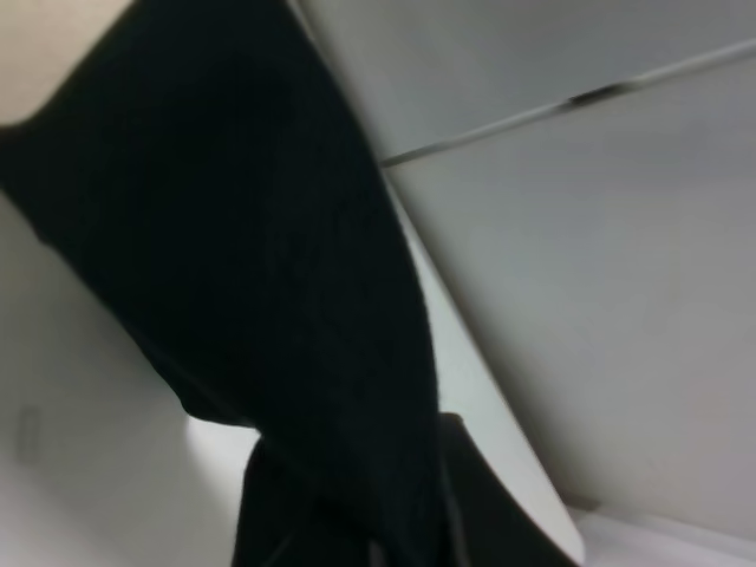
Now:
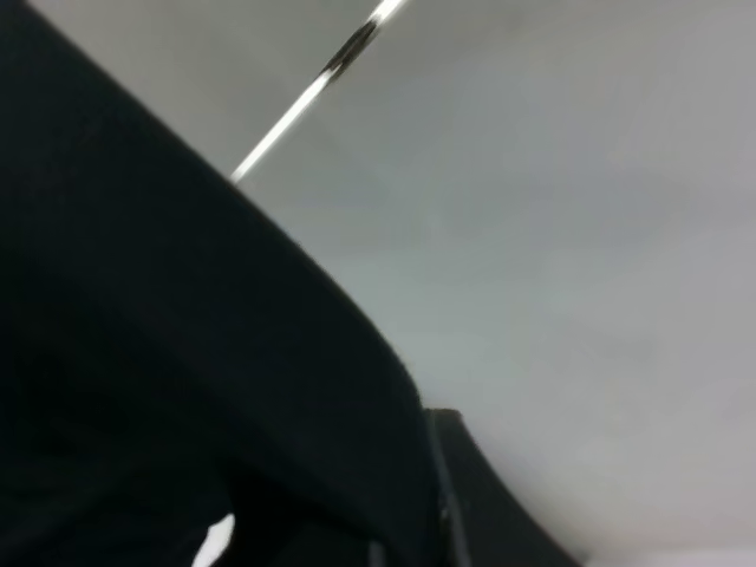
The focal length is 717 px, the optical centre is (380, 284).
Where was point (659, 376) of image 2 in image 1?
[727, 423]
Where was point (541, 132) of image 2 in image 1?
[722, 219]
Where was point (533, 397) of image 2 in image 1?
[613, 402]
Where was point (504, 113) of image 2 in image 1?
[699, 195]
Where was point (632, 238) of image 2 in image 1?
out of view
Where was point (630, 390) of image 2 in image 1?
[697, 425]
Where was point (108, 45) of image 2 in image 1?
[394, 21]
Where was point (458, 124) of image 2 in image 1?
[657, 187]
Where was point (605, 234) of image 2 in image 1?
[736, 307]
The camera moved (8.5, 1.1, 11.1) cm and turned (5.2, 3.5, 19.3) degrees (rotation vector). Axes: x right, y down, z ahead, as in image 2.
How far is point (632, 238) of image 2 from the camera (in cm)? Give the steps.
Same point in image 1: out of view, so can't triangulate
Depth ≈ 36.6 cm
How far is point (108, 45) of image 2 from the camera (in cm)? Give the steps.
Same point in image 1: (394, 21)
Lens distortion: small
Corrected for the turn = (394, 21) rotated by (-5.2, -3.5, -19.3) degrees = (276, 108)
Parallax in x = 276 − 108 = 168 px
Pixels from centre = 276 − 380 = -104 px
Depth = (focal length × move right − pixels from centre × move ahead) ÷ parallax = (717 × 8.5 − (-104) × 11.1) ÷ 168 = (6094.5 − (-1154.4)) ÷ 168 = 7248.9 ÷ 168 = 43.1 cm
